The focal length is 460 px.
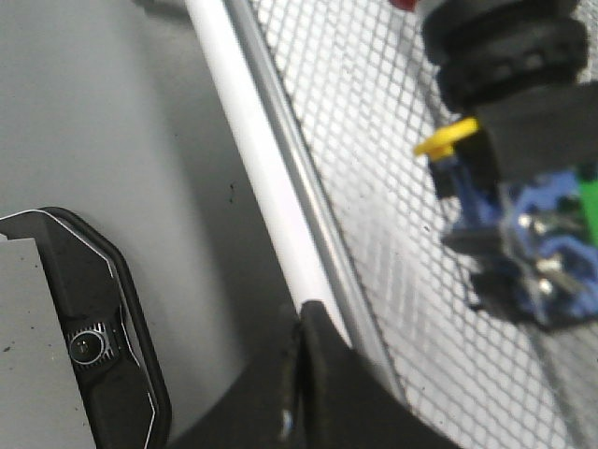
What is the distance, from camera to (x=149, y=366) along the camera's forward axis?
80.7cm

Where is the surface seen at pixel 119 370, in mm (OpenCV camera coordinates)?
(-286, 253, 749)

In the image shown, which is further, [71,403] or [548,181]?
[71,403]

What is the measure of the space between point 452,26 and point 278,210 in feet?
0.320

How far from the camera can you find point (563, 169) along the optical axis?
0.134 m

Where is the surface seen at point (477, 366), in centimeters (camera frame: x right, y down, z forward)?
(7.6, 6.4, 19.5)

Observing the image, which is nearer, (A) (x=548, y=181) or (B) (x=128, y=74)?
(A) (x=548, y=181)

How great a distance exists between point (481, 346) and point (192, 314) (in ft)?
2.467

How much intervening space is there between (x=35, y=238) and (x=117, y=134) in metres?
0.276

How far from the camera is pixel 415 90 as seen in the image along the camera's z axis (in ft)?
0.738

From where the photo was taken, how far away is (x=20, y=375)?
57.6 centimetres

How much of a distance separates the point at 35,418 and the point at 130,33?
0.746 meters

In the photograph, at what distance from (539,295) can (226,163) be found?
0.847 metres

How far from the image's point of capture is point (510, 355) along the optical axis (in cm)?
19.7

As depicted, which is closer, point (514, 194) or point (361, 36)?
point (514, 194)

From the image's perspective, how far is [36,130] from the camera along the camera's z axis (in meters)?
0.913

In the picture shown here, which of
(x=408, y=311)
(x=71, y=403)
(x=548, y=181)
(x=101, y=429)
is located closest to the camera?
(x=548, y=181)

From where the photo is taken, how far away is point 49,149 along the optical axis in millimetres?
908

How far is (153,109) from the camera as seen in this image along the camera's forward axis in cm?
95.0

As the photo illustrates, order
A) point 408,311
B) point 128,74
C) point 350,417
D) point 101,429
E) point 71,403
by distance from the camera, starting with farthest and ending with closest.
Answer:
point 128,74, point 101,429, point 71,403, point 408,311, point 350,417

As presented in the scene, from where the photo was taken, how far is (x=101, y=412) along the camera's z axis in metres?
0.695

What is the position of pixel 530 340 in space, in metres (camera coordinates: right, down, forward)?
(0.101, 0.055, 0.199)

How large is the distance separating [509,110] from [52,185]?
0.926 meters
